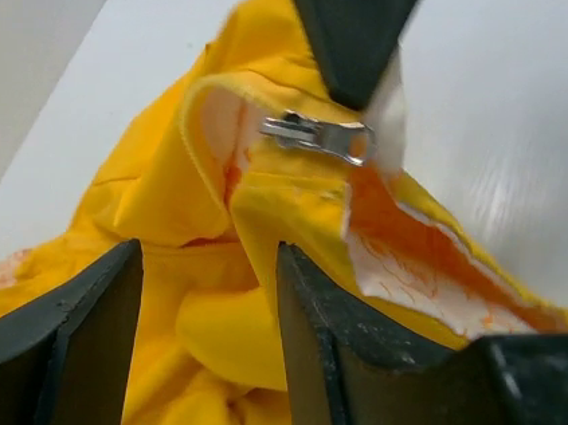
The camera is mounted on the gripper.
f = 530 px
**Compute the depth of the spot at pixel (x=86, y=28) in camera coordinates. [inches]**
30 inches

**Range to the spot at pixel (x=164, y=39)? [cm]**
70 centimetres

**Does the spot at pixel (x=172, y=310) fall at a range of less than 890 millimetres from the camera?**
yes

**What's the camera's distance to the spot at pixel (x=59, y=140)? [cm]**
68 centimetres

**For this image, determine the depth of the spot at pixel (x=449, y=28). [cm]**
53 centimetres

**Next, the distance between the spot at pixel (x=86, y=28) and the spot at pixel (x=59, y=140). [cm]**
21 centimetres

